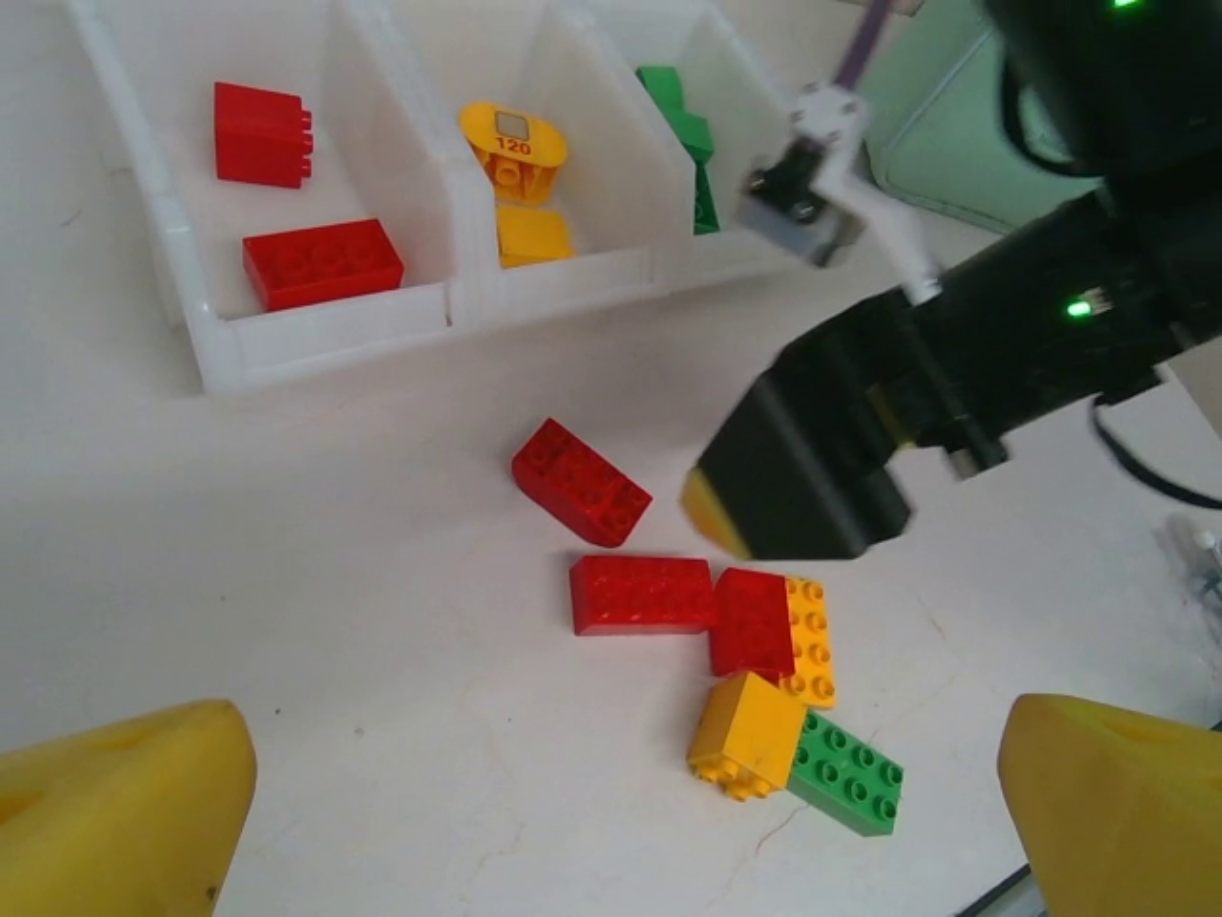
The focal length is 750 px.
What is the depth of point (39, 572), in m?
0.265
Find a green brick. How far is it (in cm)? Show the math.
Location: (846, 770)
Edge pixels: (826, 812), (867, 745)
Span in the image = √((867 - 826)² + (812 - 745)²) = 79 px
Actual span ≈ 3.5 cm
Depth = focal length × actual span / span in the image = 750 × 3.5 / 79 = 33.2 cm
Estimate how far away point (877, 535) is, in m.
0.216
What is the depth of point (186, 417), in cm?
31.0
